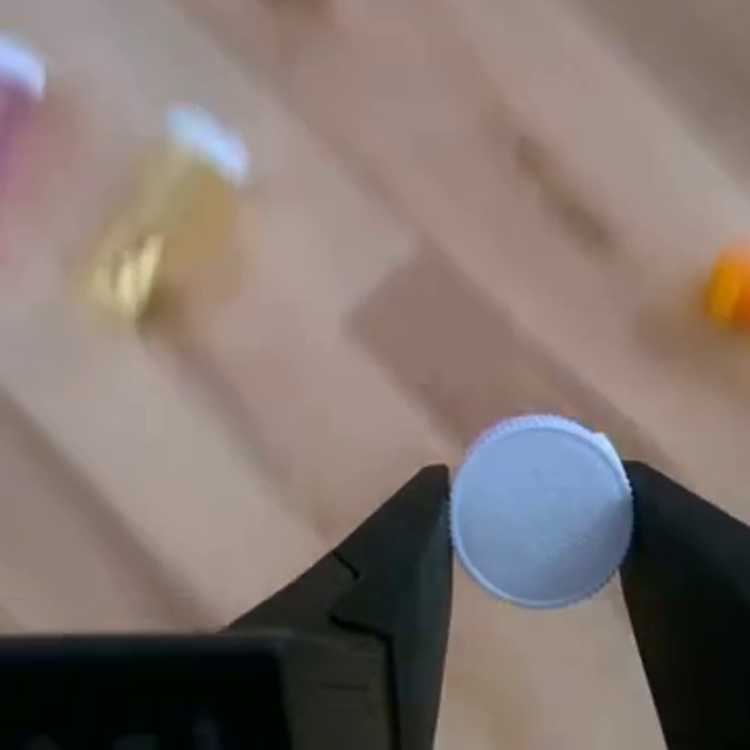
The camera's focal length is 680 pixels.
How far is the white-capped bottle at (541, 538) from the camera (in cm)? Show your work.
Actual size ≈ 2.6 cm
Edges: (541, 415), (541, 607)
Apparent size = 607 − 415 = 192 px
Depth = focal length × actual size ÷ apparent size = 680 × 2.6 ÷ 192 = 9.2 cm
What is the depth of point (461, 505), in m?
0.093
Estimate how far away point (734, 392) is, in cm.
22.4
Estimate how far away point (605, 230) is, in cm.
22.5
